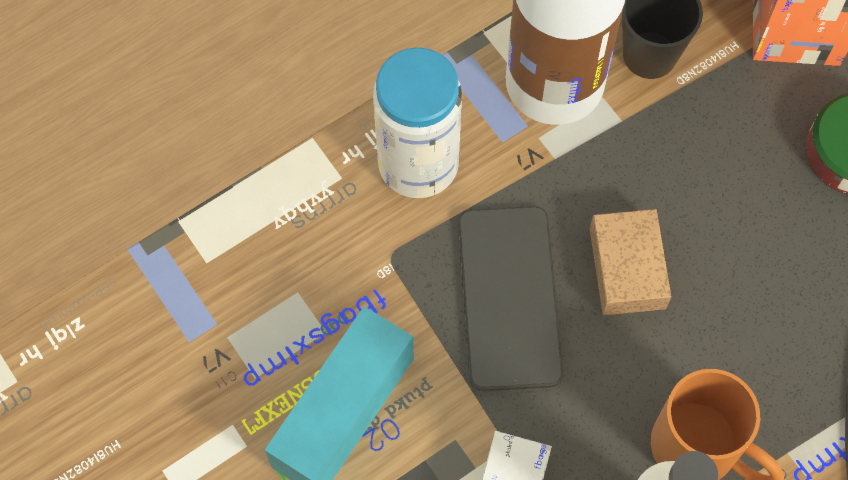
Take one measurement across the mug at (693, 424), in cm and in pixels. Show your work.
Actual size ≈ 8.3 cm
Endpoints: (654, 424), (759, 424)
Size in pixels = 759 − 654 = 105 px
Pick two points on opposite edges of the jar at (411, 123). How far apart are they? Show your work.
Actual size ≈ 6.7 cm
Endpoints: (375, 123), (460, 123)
Size in pixels = 460 − 375 = 85 px
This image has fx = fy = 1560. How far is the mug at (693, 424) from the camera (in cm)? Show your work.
Depth = focal length × actual size / size in pixels = 1560 × 8.3 / 105 = 123.3 cm
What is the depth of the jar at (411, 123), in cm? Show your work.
Depth = focal length × actual size / size in pixels = 1560 × 6.7 / 85 = 123.0 cm
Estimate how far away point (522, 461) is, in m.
1.219
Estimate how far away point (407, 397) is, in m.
1.277
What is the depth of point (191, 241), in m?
1.327
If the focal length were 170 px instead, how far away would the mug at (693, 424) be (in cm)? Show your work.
Depth = focal length × actual size / size in pixels = 170 × 8.3 / 105 = 13.4 cm
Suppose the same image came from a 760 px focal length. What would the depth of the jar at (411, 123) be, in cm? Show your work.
Depth = focal length × actual size / size in pixels = 760 × 6.7 / 85 = 59.9 cm
